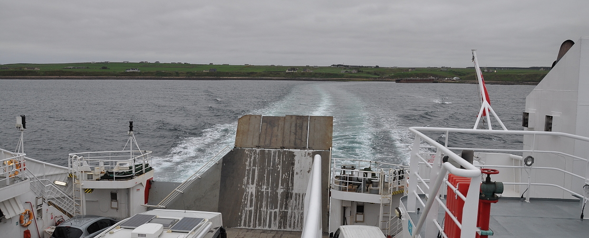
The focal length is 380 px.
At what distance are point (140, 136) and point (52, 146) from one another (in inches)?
253

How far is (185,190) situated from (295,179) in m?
3.62

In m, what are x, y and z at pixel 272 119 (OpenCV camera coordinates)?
(-0.83, 0.01, 14.41)

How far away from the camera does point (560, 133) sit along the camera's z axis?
5176 mm

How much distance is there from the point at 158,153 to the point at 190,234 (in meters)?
17.5

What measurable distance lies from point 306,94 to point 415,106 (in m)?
15.2

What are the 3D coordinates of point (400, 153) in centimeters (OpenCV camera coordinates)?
(599, 191, 2127)

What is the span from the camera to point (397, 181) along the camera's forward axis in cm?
998

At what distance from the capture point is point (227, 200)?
39.5ft

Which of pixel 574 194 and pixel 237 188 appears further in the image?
pixel 237 188

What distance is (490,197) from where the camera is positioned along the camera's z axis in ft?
9.55

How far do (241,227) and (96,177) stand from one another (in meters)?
4.74

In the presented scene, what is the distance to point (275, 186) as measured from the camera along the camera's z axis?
12359 mm

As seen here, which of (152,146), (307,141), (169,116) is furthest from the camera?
(169,116)

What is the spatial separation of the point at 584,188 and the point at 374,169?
11828mm

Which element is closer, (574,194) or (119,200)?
(574,194)

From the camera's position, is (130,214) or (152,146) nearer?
(130,214)

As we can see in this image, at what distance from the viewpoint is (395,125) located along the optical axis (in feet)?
101

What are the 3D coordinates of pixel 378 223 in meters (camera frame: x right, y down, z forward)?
(2.20, 2.71, 9.87)

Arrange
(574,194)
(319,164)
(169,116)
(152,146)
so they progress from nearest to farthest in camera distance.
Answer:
1. (319,164)
2. (574,194)
3. (152,146)
4. (169,116)

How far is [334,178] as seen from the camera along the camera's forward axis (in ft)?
32.8

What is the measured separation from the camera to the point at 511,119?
44.6 m

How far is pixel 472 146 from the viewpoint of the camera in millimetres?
26500
